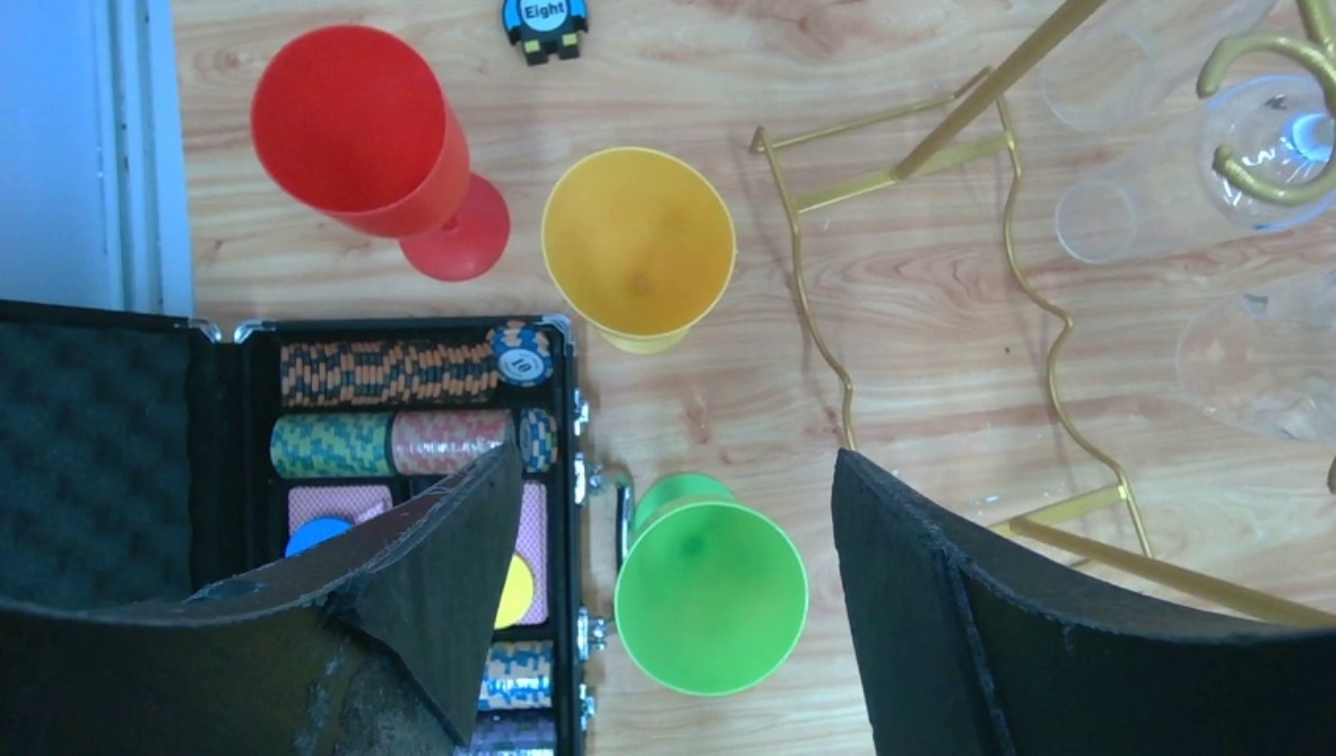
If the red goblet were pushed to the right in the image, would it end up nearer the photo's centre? Yes
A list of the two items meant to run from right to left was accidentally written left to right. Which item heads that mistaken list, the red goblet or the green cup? The red goblet
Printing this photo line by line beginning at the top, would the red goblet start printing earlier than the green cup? Yes
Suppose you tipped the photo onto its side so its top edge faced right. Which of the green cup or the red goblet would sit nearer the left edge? The green cup
